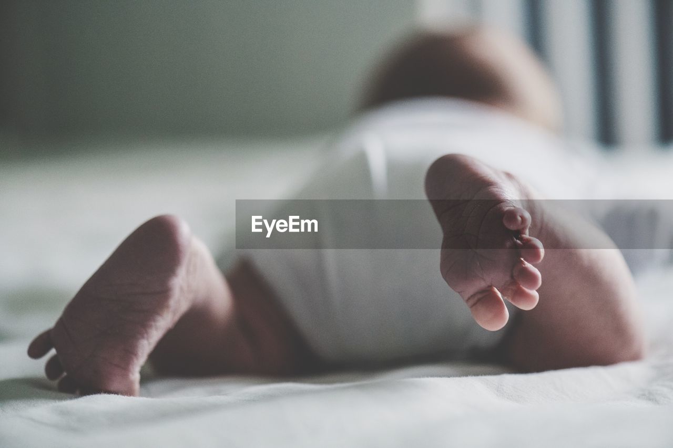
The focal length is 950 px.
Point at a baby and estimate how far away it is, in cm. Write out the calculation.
Pixel: (334, 289)
Endpoints: (33, 354), (570, 175)
Span in pixels = √((570 - 33)² + (354 - 175)²) = 566 px
True span ≈ 31.7 cm
Depth = focal length × true span / span in pixels = 950 × 31.7 / 566 = 53.2 cm
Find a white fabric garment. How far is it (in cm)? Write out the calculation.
Pixel: (404, 278)
Endpoints: (312, 345), (500, 114)
Span in pixels = √((500 - 312)² + (345 - 114)²) = 298 px
True span ≈ 18.0 cm
Depth = focal length × true span / span in pixels = 950 × 18.0 / 298 = 57.4 cm
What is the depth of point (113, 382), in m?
0.472
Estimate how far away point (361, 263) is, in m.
0.553
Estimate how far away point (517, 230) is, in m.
0.424
